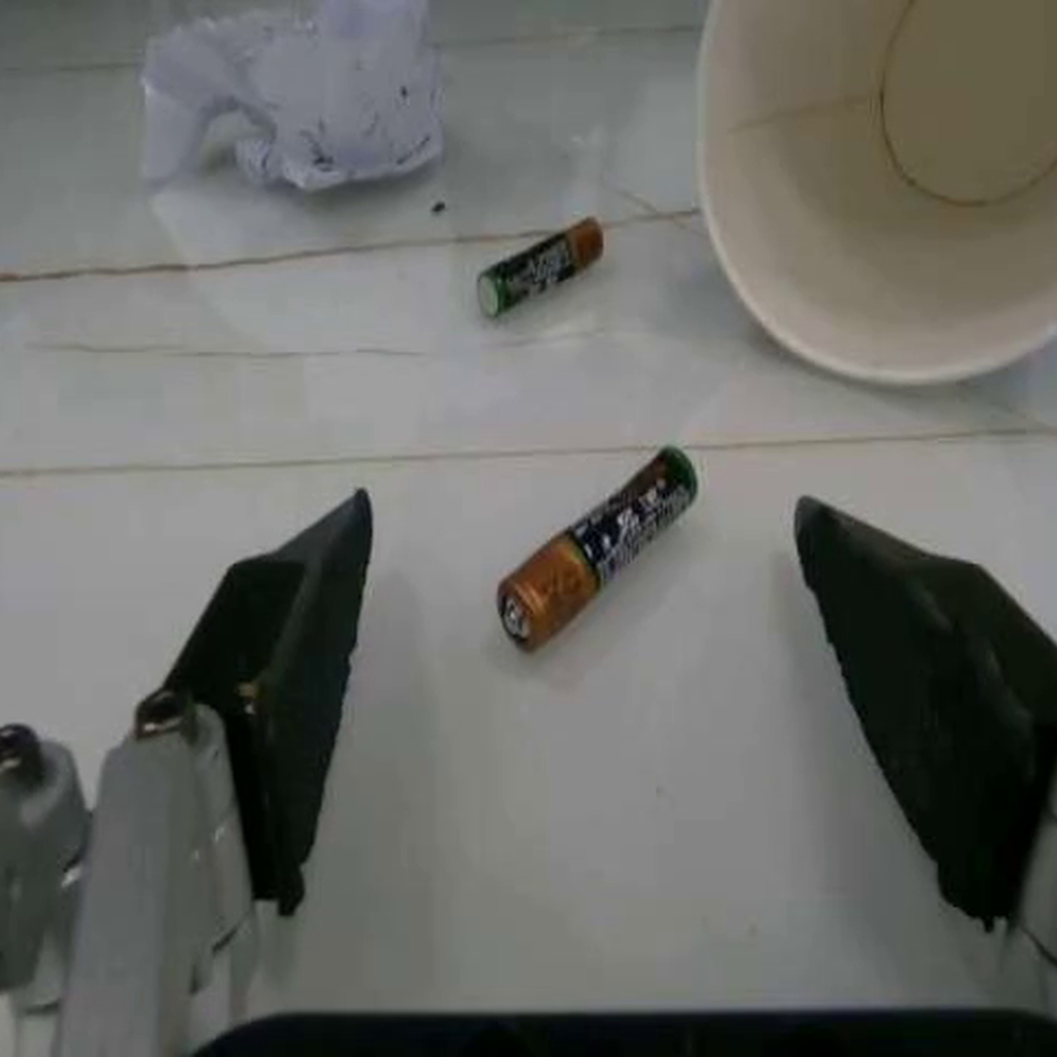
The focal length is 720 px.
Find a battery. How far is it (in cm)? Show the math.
Position in the image: (597, 549)
Opposite edges: (504, 629), (692, 465)
Apparent size = sqrt((692 - 504)^2 + (629 - 465)^2) = 249 px
True size: about 4.6 cm
Distance = focal length * true size / apparent size = 720 * 4.6 / 249 = 13.3 cm
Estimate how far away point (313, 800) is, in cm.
10.1
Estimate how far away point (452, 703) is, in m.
0.116
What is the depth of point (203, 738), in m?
0.088
